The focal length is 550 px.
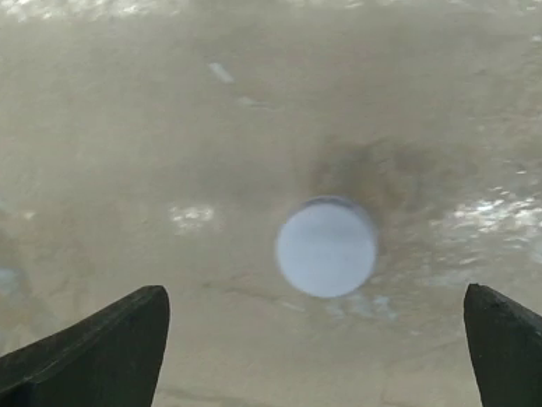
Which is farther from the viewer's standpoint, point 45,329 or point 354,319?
point 45,329

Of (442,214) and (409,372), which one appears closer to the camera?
(442,214)

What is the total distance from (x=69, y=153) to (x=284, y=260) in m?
0.098

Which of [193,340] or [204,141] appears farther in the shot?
[193,340]

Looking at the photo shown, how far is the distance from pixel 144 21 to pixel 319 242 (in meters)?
0.105

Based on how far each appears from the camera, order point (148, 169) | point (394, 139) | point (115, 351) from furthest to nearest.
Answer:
point (148, 169) > point (394, 139) > point (115, 351)

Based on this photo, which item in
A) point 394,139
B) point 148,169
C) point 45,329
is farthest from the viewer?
point 45,329

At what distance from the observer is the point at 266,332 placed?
239 millimetres

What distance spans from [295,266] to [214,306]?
0.151 ft

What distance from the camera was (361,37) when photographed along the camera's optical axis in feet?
0.653

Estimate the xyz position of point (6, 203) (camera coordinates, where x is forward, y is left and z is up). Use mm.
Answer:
(242, 111, 0)

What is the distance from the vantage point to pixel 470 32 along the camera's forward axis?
0.630 feet

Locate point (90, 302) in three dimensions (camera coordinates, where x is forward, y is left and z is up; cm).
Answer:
(24.9, 8.0, -4.4)

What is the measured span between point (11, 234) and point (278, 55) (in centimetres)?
13.9

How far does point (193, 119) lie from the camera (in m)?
0.218

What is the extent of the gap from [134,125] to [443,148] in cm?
12.0

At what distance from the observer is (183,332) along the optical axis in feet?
0.807

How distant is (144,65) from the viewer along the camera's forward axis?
0.707 feet

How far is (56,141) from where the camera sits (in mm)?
230

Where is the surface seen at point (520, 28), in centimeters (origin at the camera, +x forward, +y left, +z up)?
(18.9, -8.8, 6.1)

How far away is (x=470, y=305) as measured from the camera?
0.461ft

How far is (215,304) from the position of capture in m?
0.239

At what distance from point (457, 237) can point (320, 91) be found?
7.8 centimetres
